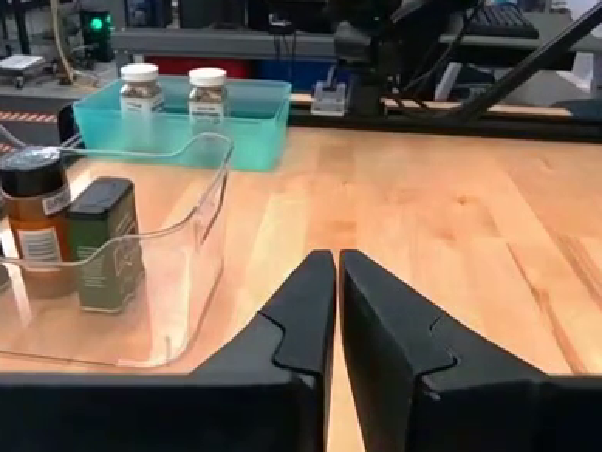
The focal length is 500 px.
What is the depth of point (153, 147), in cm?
61.7
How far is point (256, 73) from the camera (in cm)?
240.7
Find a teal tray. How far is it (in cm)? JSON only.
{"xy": [157, 133], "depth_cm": 60.9}
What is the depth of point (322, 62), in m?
2.294
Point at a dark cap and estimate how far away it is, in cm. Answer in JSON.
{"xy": [30, 166], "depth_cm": 34.7}
